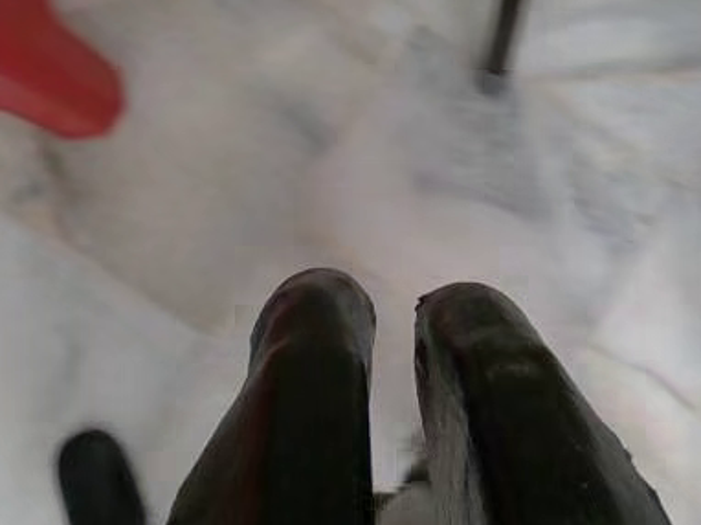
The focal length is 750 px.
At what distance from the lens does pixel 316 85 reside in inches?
25.68

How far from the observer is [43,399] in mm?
667

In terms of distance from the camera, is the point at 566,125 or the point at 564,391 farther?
the point at 566,125

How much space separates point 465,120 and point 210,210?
24.0 cm

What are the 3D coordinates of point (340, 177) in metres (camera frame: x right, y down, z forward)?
(-0.010, -0.075, 0.649)

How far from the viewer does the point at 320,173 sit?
651 mm

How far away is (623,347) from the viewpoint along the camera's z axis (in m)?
0.630

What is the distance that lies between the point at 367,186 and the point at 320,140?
5.9cm

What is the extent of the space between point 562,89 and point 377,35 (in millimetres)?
171

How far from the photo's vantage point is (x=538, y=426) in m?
0.065

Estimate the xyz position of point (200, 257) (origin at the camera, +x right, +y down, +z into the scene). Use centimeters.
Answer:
(-13.4, -0.4, 65.7)

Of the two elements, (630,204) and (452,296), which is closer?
(452,296)

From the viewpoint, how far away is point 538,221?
63.6 cm

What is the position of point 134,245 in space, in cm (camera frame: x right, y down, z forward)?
(-19.5, -1.5, 66.2)

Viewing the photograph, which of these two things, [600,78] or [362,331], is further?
[600,78]

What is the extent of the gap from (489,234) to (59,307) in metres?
0.392

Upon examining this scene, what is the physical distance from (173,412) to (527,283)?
33.4cm

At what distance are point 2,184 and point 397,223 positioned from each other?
14.39 inches

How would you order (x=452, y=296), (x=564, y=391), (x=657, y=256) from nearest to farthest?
(x=564, y=391), (x=452, y=296), (x=657, y=256)

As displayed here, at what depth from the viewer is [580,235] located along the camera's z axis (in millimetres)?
634

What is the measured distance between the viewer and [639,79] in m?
0.638

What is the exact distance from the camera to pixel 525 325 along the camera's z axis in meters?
0.084

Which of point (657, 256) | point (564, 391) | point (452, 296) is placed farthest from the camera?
point (657, 256)
